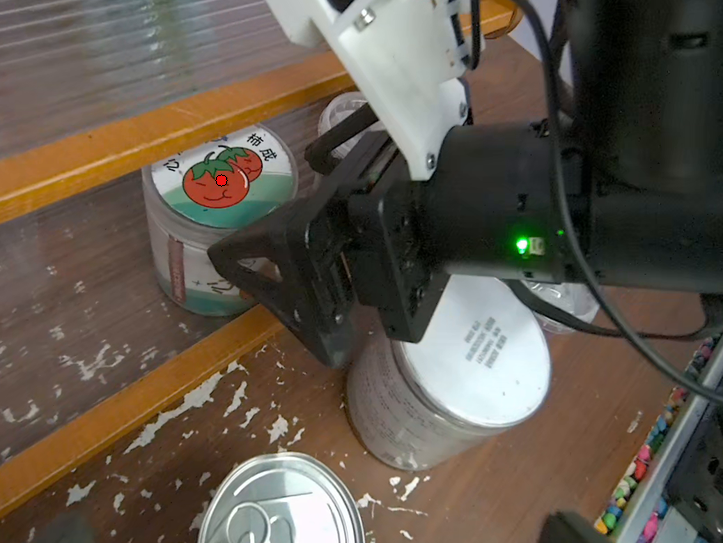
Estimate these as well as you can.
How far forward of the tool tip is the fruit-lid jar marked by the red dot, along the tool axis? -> Something like 7 inches.
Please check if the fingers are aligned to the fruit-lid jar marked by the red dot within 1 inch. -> No.
